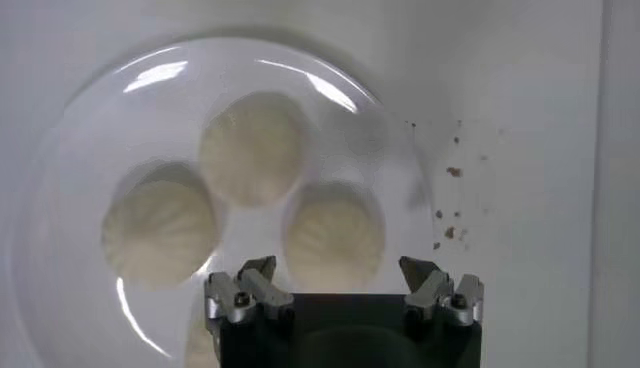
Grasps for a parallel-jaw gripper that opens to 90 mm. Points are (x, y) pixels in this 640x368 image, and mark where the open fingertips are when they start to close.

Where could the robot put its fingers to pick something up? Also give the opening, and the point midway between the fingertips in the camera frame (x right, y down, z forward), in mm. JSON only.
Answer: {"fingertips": [[129, 182], [201, 278]], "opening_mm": 90, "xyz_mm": [-119, 33, 250]}

